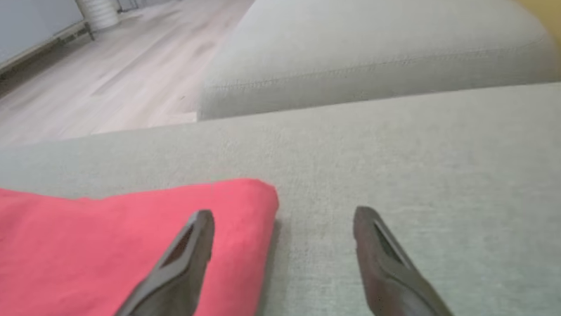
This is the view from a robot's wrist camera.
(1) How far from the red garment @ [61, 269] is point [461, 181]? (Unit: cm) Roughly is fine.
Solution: They're about 22 centimetres apart.
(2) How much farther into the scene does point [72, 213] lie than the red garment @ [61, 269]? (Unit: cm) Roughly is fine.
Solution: Around 3 centimetres deeper.
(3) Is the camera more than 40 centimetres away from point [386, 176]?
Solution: No.
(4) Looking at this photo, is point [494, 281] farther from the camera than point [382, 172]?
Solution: No.
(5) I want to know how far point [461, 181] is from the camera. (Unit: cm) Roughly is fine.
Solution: Estimated at 20 centimetres.
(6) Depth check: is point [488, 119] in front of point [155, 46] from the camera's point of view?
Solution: Yes.
